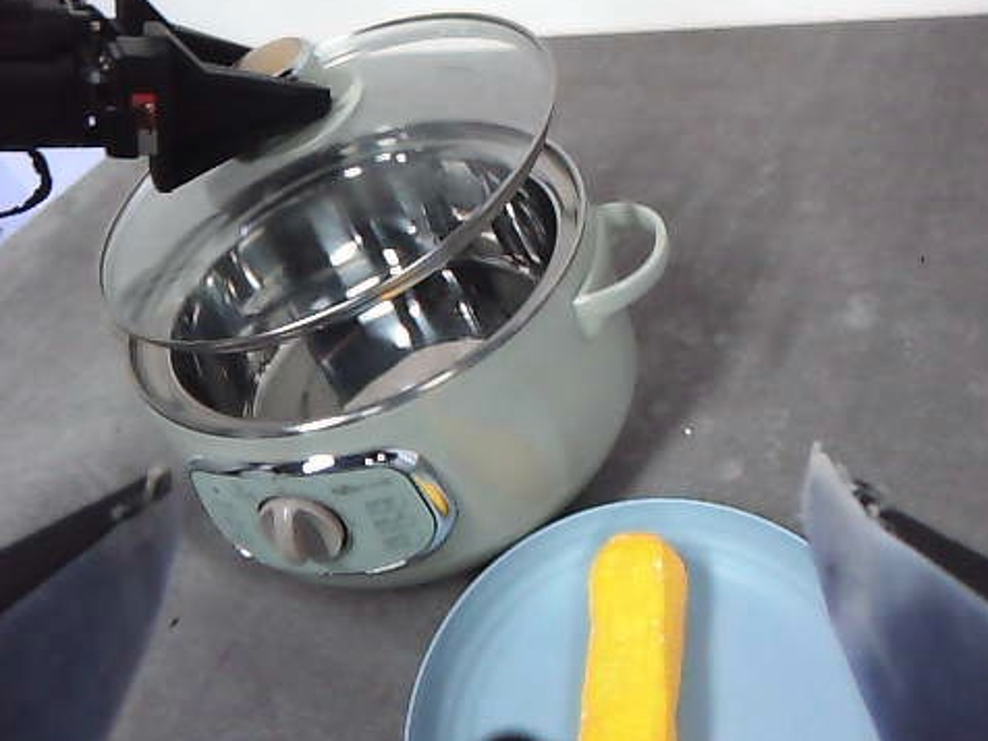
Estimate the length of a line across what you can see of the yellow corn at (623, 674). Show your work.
Physical span ≈ 3.6 cm
Endpoints: (585, 672), (678, 677)
Span in the image = √((678 − 585)² + (677 − 672)²) = 93 px
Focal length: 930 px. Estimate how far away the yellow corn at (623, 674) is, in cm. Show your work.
Depth = focal length × physical span / span in the image = 930 × 3.6 / 93 = 36.0 cm
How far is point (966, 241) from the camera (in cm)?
53.4
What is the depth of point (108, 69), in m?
0.386
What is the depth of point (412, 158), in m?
0.529
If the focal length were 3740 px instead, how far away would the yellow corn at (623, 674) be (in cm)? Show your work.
Depth = focal length × physical span / span in the image = 3740 × 3.6 / 93 = 144.8 cm
